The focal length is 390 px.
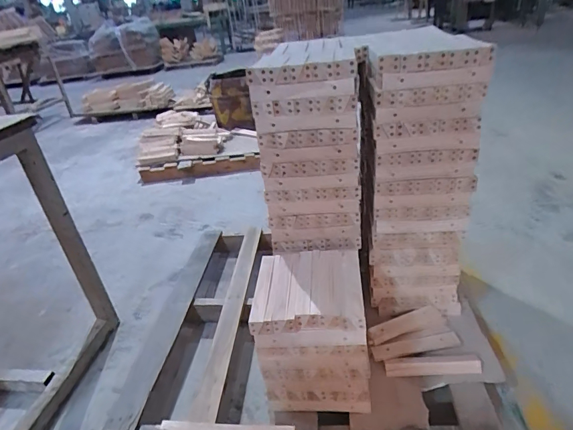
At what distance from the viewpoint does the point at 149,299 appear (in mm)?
1688

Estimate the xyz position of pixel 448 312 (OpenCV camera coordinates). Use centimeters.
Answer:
(50.2, 30.1, 120.3)

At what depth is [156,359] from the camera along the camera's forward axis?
53.88 inches

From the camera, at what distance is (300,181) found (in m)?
1.061

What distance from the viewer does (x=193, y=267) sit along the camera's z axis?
1691 millimetres

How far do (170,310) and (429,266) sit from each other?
1005 mm

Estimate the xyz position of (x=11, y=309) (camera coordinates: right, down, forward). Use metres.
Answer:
(-1.349, 0.461, 1.907)

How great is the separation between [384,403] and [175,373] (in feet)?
2.505

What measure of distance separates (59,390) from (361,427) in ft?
3.352

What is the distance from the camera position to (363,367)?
90.5 centimetres

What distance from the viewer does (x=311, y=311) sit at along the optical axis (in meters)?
0.873

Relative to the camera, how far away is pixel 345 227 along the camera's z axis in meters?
1.089

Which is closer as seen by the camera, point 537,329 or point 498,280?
point 537,329

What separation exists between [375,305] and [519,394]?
441 millimetres

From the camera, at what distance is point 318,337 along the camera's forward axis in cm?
88.1

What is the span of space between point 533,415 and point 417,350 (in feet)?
1.033

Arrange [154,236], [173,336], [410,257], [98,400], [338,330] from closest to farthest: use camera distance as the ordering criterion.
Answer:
[338,330], [410,257], [98,400], [173,336], [154,236]

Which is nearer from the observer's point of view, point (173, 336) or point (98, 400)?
point (98, 400)

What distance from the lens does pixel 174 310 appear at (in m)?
1.554

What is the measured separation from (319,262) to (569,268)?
1034mm

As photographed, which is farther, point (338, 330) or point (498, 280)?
point (498, 280)

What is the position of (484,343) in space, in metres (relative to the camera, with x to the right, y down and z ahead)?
(0.550, 0.355, 1.079)

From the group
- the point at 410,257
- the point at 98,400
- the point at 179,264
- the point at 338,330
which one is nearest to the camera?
the point at 338,330
